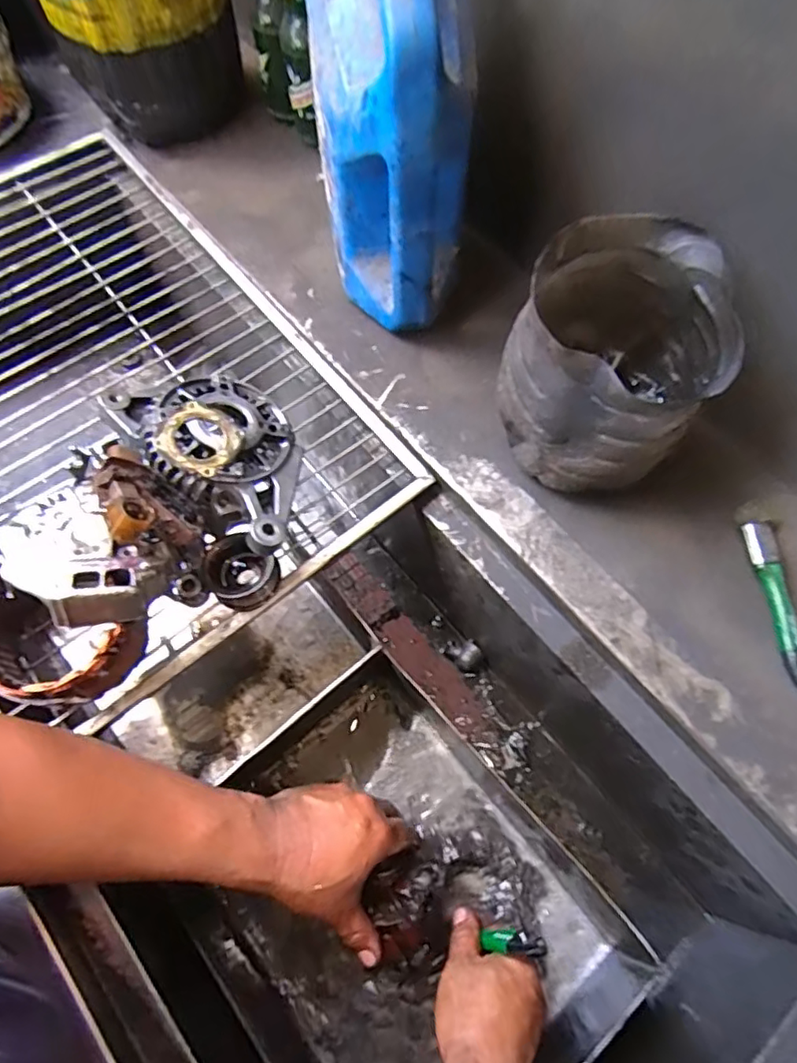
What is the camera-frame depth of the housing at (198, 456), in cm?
47.4
